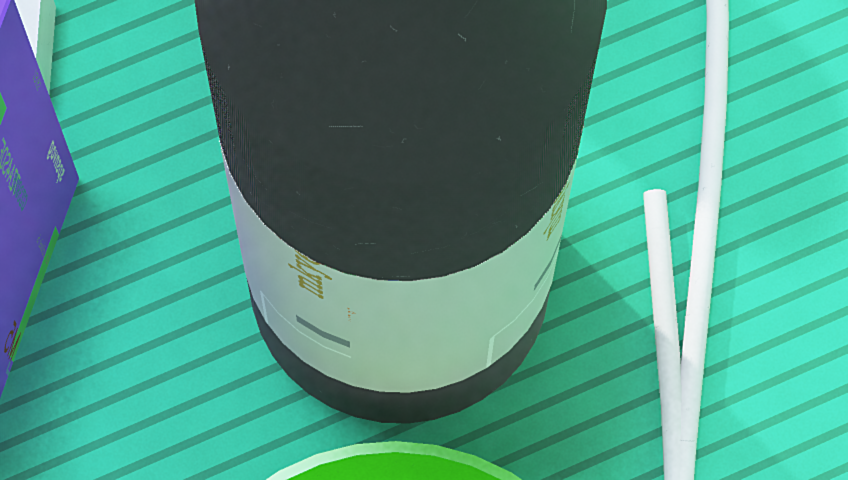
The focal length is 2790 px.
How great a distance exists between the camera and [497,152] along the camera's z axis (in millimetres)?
581

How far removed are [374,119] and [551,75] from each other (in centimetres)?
3.9

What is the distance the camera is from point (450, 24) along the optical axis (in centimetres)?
55.1

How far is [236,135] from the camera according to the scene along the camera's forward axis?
0.61 m

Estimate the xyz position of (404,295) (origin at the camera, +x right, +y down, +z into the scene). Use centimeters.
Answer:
(-0.5, 1.3, 66.7)

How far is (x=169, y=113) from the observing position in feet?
2.72

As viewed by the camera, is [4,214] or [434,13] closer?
[434,13]

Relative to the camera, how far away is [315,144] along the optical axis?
0.58m

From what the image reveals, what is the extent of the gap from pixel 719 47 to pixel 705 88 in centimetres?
1.3

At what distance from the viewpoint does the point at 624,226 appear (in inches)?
32.31

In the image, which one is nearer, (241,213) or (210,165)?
(241,213)

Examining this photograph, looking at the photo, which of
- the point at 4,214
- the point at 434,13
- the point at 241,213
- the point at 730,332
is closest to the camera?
the point at 434,13

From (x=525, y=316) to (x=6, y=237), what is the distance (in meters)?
0.14

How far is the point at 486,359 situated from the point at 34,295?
0.14 meters

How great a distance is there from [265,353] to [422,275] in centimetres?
16.6

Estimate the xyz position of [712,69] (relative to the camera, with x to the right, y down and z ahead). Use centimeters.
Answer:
(8.6, -5.1, 82.8)

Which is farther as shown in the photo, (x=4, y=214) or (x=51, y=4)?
(x=51, y=4)

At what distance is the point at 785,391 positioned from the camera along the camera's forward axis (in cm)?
80.7

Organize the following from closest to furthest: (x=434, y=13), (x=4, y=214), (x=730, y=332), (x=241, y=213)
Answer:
(x=434, y=13)
(x=241, y=213)
(x=4, y=214)
(x=730, y=332)

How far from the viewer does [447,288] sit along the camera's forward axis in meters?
0.67

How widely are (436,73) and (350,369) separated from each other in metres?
0.20

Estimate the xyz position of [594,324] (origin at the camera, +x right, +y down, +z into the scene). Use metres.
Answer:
(0.050, 0.025, 0.812)

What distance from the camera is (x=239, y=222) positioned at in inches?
27.56
